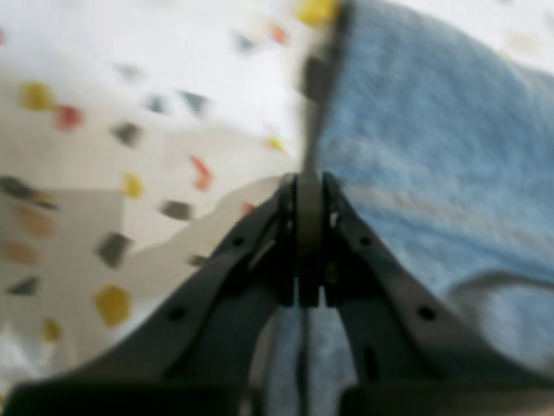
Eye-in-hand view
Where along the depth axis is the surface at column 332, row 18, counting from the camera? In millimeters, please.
108 mm.
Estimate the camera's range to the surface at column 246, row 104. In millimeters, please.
107 mm.
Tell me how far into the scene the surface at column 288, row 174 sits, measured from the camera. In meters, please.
0.11 m.
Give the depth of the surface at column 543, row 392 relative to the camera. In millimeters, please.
37 mm.
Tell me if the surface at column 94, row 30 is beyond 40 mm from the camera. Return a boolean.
True
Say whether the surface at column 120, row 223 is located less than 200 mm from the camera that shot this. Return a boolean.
True
